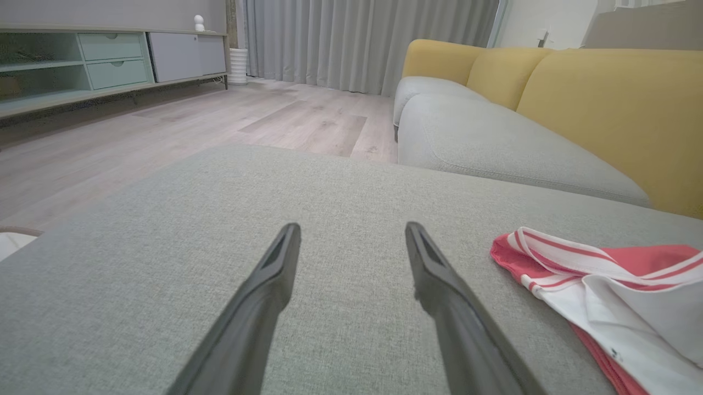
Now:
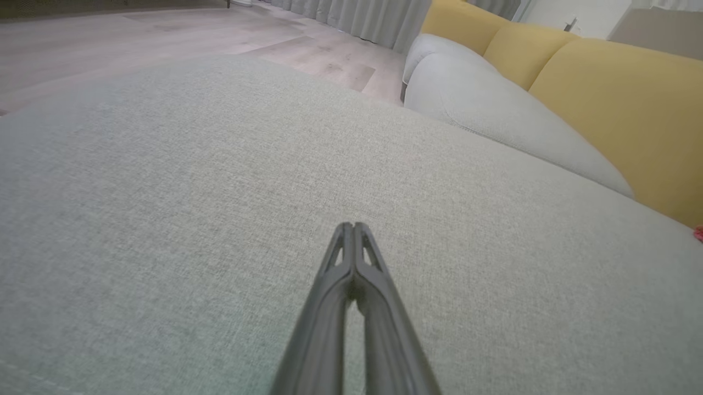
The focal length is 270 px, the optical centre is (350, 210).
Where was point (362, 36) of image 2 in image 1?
[351, 89]
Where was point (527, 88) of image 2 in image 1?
[514, 108]
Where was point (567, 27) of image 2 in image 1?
[540, 43]
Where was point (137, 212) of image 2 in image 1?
[118, 347]
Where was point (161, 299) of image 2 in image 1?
out of view
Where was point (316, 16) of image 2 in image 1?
[306, 81]
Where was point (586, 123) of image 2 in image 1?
[581, 131]
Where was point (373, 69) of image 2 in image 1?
[365, 117]
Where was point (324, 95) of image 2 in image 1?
[305, 172]
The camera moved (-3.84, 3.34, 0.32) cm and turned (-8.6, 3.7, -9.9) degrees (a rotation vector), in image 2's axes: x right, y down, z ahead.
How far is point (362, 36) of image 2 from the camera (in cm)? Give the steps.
Match in image 1: (351, 89)
Lens distortion: small
With the camera's turn undone = (351, 89) rotated by (8.6, -3.7, 9.9) degrees = (359, 37)
Parallax in x = 359 − 362 = -3 px, too small to triangulate
Estimated depth ≈ 327.9 cm
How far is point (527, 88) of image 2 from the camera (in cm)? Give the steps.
Match in image 1: (514, 108)
Lens distortion: small
With the camera's turn undone = (514, 108) rotated by (8.6, -3.7, 9.9) degrees = (519, 94)
Parallax in x = 519 − 527 = -8 px, too small to triangulate
Estimated depth ≈ 151.5 cm
